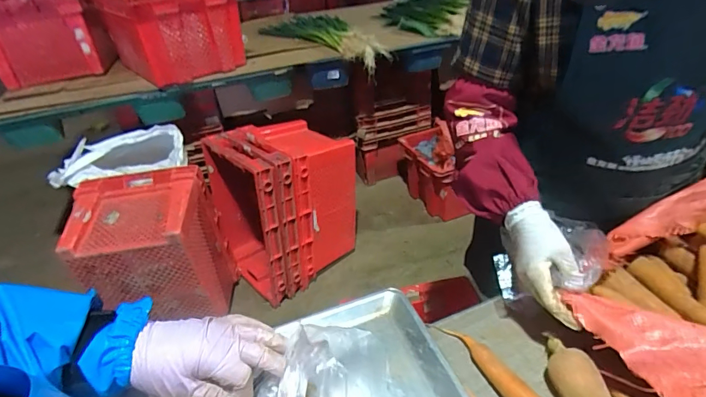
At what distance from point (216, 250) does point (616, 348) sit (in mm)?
1461

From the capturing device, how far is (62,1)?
5.700 ft

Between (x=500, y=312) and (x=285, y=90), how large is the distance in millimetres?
1487

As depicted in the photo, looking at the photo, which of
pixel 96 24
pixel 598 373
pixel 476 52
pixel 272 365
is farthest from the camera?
pixel 96 24

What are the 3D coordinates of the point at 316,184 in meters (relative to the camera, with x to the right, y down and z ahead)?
(-0.146, -0.058, 1.697)

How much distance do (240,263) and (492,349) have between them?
1.597 meters

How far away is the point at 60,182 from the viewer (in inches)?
61.80

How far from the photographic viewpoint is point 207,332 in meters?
0.390

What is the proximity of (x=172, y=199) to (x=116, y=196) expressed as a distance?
0.708 feet

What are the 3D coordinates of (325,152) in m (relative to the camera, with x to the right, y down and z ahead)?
(-0.109, -0.180, 1.668)

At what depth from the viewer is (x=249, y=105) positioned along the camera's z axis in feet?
6.649

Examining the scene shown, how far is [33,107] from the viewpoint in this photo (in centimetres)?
169.5

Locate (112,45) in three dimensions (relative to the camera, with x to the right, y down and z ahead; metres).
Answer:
(-1.150, -0.730, 2.012)

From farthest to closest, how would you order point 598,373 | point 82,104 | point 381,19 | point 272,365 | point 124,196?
1. point 381,19
2. point 82,104
3. point 124,196
4. point 598,373
5. point 272,365

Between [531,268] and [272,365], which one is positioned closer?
[272,365]

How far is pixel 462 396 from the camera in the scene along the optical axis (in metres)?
0.421

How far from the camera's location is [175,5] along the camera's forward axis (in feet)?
4.938

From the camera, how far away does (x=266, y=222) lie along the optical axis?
5.169 feet

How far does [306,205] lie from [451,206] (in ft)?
2.813

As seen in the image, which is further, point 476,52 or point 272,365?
point 476,52

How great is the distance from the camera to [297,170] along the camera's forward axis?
1.571 m

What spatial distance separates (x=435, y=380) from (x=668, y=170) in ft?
1.671

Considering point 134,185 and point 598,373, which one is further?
point 134,185
